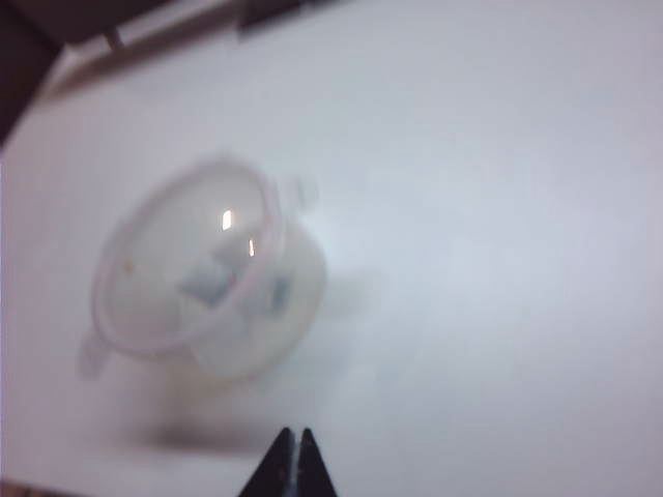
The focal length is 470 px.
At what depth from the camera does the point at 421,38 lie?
44.8cm

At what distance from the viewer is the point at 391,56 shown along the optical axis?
0.456 meters

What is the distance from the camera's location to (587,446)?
0.224m

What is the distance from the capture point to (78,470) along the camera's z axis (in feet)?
1.224

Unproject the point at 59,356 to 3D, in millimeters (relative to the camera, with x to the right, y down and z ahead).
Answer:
(-270, 107, 460)

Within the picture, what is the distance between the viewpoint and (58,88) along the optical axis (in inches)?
34.24

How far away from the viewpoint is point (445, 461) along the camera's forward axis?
0.250 m

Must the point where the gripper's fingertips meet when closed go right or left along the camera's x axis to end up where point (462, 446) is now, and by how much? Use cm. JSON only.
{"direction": "right", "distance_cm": 7.5}

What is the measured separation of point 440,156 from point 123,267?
0.826 feet

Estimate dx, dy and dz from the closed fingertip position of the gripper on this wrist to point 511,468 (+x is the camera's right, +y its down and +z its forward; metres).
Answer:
(0.095, 0.073, 0.139)

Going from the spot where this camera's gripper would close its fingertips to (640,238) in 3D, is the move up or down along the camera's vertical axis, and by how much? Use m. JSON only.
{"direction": "up", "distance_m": 0.042}

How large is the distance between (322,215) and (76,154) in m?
0.482

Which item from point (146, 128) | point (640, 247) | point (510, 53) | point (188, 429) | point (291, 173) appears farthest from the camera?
point (146, 128)

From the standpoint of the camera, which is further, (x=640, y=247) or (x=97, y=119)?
(x=97, y=119)

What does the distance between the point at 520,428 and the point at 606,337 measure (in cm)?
6.5

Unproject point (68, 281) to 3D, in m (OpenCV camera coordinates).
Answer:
(-0.295, 0.037, 0.521)

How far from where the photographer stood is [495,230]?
1.004 feet

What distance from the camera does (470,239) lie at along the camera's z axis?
311 millimetres

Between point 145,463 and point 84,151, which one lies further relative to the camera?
point 84,151

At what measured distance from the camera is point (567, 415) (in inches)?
9.24

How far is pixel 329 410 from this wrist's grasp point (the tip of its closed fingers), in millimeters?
211

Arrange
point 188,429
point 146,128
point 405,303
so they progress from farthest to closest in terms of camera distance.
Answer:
point 146,128 → point 188,429 → point 405,303

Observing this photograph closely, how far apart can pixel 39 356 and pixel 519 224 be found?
1.531ft

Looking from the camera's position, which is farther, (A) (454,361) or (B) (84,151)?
(B) (84,151)

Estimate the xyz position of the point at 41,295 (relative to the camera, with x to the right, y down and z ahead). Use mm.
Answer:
(-332, 55, 532)

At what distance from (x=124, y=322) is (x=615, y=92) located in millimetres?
363

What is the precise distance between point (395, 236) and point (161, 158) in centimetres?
35.0
